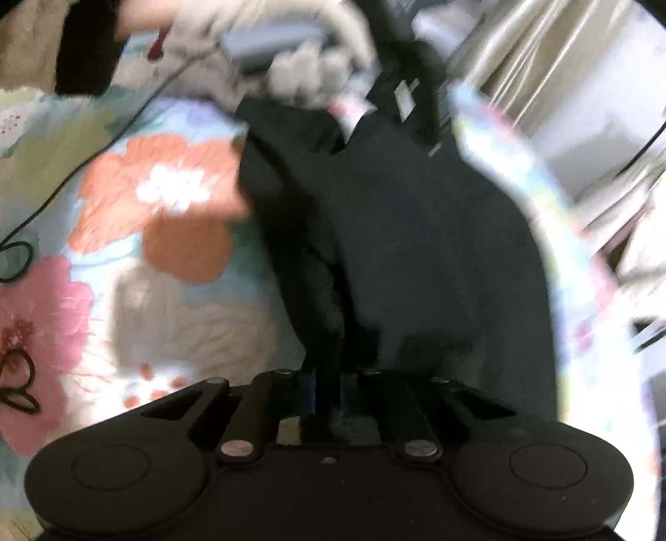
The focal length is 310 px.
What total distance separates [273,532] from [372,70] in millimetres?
243

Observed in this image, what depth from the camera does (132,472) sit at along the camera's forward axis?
0.143 feet

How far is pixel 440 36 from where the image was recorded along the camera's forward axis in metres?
0.835

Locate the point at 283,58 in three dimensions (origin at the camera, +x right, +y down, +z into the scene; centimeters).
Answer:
(-2.9, -15.6, 16.6)

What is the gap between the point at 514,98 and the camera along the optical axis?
2.770 ft

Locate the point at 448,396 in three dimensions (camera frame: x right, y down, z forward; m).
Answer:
(0.033, 0.029, 0.077)

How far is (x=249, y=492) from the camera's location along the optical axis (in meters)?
0.046

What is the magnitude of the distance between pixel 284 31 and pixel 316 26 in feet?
0.072

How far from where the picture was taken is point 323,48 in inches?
6.50

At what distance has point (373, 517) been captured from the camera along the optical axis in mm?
40

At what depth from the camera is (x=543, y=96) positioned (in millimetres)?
827

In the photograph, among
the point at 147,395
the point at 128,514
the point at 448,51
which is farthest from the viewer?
the point at 448,51

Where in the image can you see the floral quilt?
(158,200)

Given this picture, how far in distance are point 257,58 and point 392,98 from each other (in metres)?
0.105

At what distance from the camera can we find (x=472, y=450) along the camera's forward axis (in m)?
0.054

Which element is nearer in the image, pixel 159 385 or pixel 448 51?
pixel 159 385

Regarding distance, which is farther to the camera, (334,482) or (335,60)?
(335,60)

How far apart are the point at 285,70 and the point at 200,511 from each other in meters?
0.231
